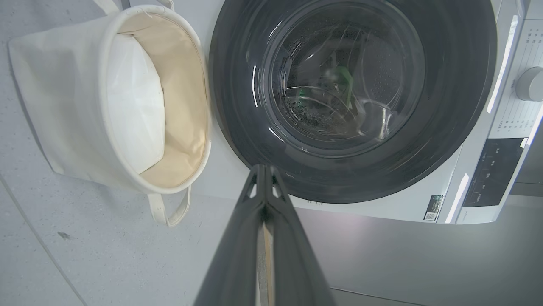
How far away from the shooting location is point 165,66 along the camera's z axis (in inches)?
11.51

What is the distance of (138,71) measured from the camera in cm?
25.3

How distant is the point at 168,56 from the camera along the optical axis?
0.282 m

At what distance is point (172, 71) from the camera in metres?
0.300

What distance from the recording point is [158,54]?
0.904ft

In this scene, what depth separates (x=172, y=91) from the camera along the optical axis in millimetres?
317

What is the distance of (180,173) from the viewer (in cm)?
34.5

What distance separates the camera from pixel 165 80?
12.07 inches

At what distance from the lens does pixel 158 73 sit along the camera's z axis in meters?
0.297
